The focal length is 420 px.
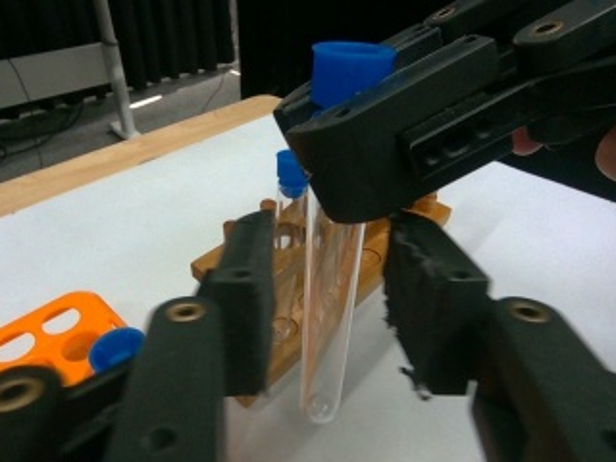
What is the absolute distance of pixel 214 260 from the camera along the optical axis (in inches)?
7.58

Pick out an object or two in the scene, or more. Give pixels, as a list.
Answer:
- clear test tube [328, 318]

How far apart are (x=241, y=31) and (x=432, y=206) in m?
1.263

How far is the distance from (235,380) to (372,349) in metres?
0.193

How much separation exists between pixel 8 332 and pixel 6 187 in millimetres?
285

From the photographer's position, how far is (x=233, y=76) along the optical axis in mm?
2461

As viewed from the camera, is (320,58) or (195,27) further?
(195,27)

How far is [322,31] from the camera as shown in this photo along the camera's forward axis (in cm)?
119.5

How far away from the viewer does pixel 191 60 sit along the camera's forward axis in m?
2.344

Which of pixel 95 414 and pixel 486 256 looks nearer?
pixel 95 414

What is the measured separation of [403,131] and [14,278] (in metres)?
0.316

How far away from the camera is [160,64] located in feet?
7.358

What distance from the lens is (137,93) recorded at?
2186 mm

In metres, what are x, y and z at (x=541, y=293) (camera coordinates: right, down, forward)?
(0.170, 0.046, 0.310)

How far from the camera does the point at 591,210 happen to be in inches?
15.78

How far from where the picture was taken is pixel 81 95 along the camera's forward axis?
77.96 inches

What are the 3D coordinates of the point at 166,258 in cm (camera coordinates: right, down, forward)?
(-10.8, 2.1, 31.6)

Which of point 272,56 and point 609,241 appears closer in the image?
point 609,241
